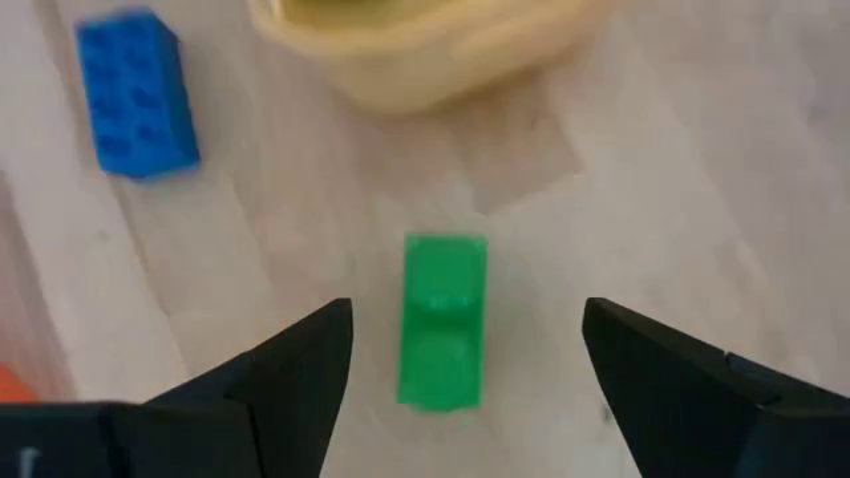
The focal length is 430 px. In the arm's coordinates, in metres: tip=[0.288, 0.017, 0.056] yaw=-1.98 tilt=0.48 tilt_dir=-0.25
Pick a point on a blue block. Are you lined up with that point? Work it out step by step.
Blue block: at (136, 92)
Spot straight below the gripper: (467, 307)
Error right in the image ≈ -0.127 m
Error up in the image ≈ 0.082 m
Image right, in the arm's axes = (cos(yaw), sin(yaw)) = (cos(-1.98), sin(-1.98)) = (-0.398, -0.917)
Image up, in the arm's axes = (-sin(yaw), cos(yaw)) = (0.917, -0.398)
Move = error right * image right + error up * image up = -0.127 * (-0.398, -0.917) + 0.082 * (0.917, -0.398) = (0.126, 0.084) m
Target = tip + move = (0.288, 0.017) + (0.126, 0.084) = (0.414, 0.101) m
Length of the move = sqrt(0.126^2 + 0.084^2) = 0.151 m
Lined up (within 0.02 m)? 0.151 >= 0.02, so no
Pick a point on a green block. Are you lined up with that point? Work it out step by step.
Green block: at (445, 319)
Spot straight below the gripper: (467, 307)
Error right in the image ≈ -0.008 m
Error up in the image ≈ -0.004 m
Image right, in the arm's axes = (cos(yaw), sin(yaw)) = (cos(-1.98), sin(-1.98)) = (-0.398, -0.917)
Image up, in the arm's axes = (-sin(yaw), cos(yaw)) = (0.917, -0.398)
Move = error right * image right + error up * image up = -0.008 * (-0.398, -0.917) + (-0.004) * (0.917, -0.398) = (0.000, 0.009) m
Target = tip + move = (0.288, 0.017) + (0.000, 0.009) = (0.288, 0.026) m
Length of the move = sqrt(0.000^2 + 0.009^2) = 0.009 m
Lined up (within 0.02 m)? 0.009 < 0.02, so yes
